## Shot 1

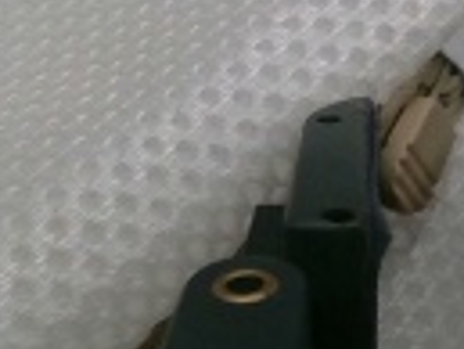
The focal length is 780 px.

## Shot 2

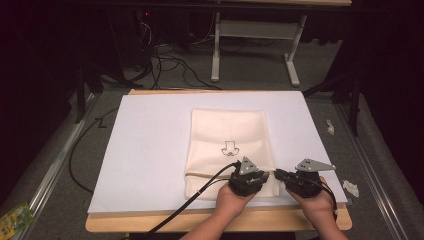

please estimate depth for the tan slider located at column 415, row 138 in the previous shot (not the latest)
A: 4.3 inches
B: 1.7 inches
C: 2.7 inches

A

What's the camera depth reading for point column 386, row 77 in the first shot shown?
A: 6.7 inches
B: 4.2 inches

B

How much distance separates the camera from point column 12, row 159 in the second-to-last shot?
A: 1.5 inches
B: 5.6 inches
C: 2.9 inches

B

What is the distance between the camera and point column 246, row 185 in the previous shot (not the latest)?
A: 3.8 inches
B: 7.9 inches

A

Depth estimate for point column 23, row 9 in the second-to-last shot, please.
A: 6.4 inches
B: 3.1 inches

A

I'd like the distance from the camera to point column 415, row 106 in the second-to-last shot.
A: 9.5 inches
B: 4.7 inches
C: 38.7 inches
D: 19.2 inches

B

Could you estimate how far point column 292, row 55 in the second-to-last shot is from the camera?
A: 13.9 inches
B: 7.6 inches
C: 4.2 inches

C

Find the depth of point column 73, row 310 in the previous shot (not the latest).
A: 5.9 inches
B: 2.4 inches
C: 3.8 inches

C

